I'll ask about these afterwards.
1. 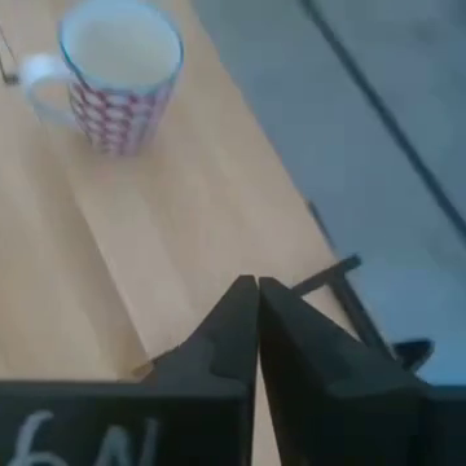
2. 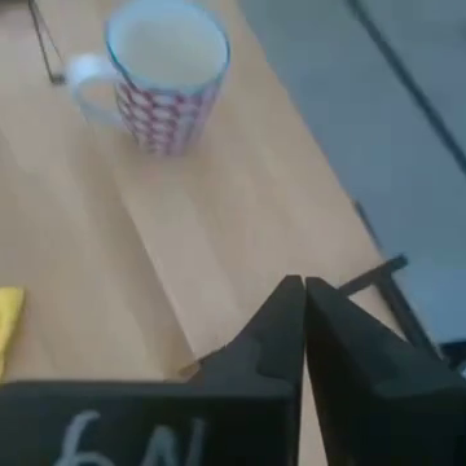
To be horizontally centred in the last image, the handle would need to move right.
